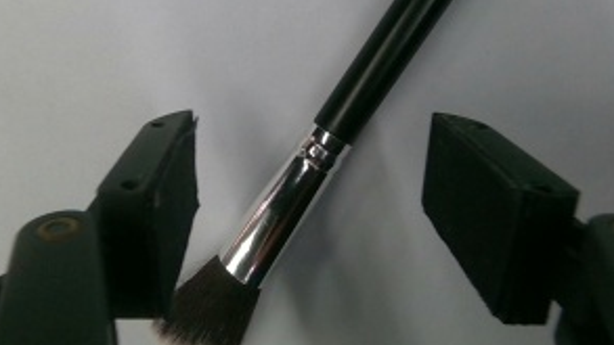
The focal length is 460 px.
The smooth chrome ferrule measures 0.5 in across.
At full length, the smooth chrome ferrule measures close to 1.9 in.
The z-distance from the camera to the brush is 5.1 in.
